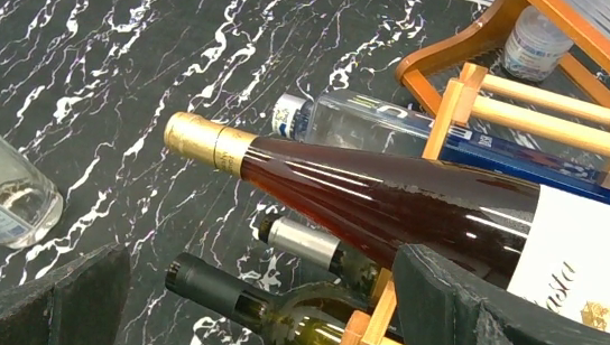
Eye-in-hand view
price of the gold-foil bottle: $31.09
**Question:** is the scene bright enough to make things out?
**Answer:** yes, it's well lit

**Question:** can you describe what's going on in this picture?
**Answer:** several bottles are lying in and around a wooden rack on a black surface with white marble-like veins. the most prominent one is reddish-brown with gold foil on its neck and a white label, and there are also green and clear bottles. dark gripper fingers poke in at the bottom edge.

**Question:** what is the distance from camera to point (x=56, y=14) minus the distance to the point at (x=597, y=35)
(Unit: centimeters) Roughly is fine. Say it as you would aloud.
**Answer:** Thirty-two centimetres.

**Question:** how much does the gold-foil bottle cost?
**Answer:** $31.09

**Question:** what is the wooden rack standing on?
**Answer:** a black surface with white veins

